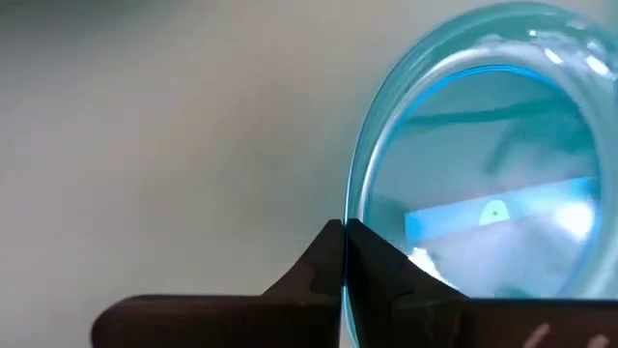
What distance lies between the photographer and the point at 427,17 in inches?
5.00

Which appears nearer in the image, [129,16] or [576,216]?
[129,16]

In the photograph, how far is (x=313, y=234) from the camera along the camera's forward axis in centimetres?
12.9

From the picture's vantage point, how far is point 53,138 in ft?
0.342

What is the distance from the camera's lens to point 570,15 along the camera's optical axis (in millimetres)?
136

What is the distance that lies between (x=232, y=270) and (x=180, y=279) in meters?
0.020

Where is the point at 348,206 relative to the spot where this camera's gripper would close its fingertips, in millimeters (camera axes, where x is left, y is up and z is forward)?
(-5, 7, 19)

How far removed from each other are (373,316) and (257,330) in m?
0.042

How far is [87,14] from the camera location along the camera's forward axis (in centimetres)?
10.1

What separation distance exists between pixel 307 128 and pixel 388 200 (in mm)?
45

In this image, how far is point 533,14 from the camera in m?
0.130

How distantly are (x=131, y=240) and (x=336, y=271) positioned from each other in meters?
0.085

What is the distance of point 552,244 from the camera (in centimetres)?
15.0

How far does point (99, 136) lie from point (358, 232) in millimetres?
93

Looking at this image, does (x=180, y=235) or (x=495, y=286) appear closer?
(x=180, y=235)

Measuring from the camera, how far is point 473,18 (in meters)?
0.126

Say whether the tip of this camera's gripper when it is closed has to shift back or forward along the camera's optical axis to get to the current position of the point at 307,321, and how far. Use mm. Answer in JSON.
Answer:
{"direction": "back", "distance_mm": 75}

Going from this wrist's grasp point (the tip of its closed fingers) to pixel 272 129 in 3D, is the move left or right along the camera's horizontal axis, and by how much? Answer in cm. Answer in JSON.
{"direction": "left", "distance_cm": 2.5}

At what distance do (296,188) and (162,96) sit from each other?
0.194 feet

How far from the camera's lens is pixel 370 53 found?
0.406 feet

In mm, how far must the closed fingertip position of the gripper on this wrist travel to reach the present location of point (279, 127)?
46

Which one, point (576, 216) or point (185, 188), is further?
point (576, 216)

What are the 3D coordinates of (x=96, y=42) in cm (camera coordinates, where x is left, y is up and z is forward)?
(7.2, 4.5, 10.3)

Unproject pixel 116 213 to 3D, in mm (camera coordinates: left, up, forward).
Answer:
(70, -13, 112)

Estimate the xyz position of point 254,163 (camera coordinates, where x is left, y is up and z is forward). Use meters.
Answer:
(0.022, 0.005, 0.120)
